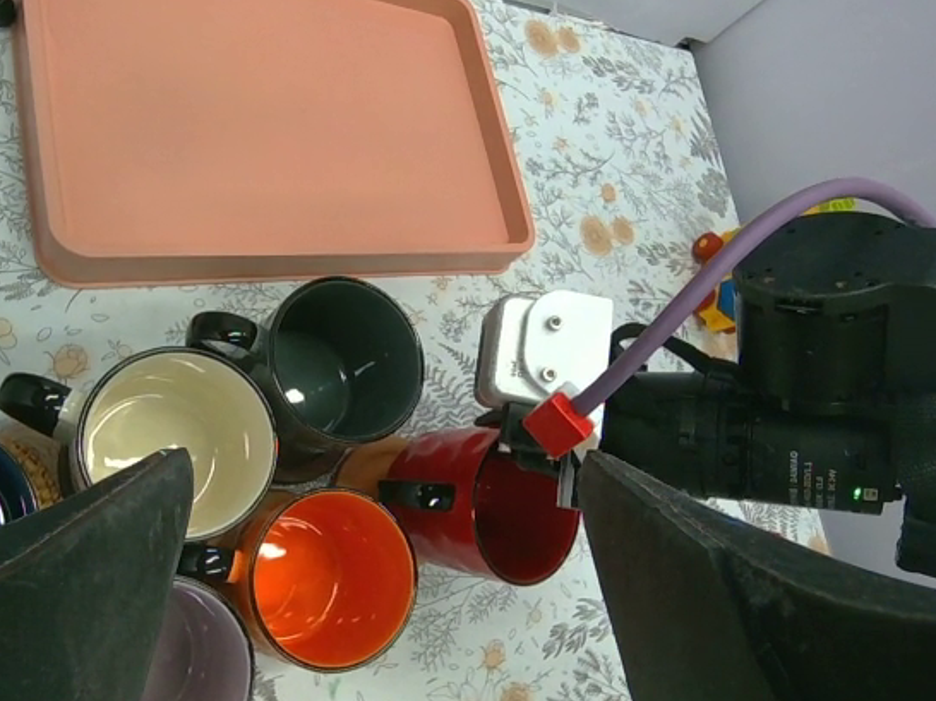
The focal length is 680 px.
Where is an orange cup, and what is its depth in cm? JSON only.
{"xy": [316, 571], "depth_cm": 40.2}
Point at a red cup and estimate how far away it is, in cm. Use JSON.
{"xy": [450, 477], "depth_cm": 35.8}
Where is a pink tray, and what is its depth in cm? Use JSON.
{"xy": [232, 122], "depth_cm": 43.9}
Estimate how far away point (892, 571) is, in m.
0.701
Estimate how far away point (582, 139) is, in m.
0.641
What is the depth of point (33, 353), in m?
0.363
